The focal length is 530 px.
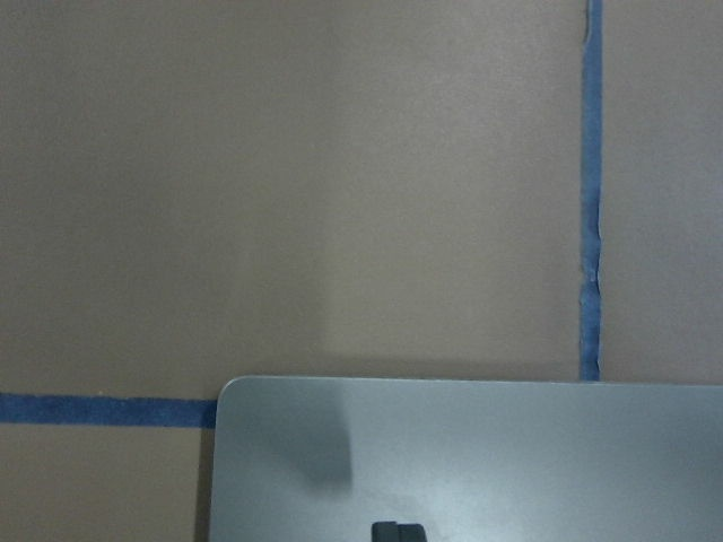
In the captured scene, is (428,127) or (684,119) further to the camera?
(684,119)

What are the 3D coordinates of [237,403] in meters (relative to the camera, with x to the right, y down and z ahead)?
(-0.043, 0.045, 0.183)

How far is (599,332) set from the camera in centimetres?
22.0

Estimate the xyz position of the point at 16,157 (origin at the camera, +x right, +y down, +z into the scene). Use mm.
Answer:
(-120, -41, 182)

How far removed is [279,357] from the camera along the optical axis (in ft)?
0.639

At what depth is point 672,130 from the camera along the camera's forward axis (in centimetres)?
23.4

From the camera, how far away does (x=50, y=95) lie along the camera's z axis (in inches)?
7.31

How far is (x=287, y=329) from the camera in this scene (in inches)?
7.72

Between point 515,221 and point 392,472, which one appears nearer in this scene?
point 392,472

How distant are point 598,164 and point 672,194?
0.126ft

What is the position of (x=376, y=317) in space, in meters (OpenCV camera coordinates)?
(0.006, 0.017, 0.203)

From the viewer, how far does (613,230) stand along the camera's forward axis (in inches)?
8.84

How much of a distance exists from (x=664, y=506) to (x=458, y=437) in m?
0.094

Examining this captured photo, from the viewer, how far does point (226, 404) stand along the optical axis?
18.2 centimetres

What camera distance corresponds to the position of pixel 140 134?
19.1cm

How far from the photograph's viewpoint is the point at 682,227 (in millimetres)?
231

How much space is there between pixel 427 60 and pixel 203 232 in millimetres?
113

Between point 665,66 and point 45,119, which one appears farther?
point 665,66

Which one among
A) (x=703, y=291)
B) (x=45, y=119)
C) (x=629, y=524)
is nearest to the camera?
(x=45, y=119)

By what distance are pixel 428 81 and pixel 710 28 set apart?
0.141m

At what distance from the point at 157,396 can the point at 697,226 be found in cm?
23.5

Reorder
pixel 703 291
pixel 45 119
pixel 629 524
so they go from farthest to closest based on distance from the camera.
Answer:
pixel 703 291
pixel 629 524
pixel 45 119

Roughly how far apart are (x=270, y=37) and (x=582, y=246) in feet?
0.498
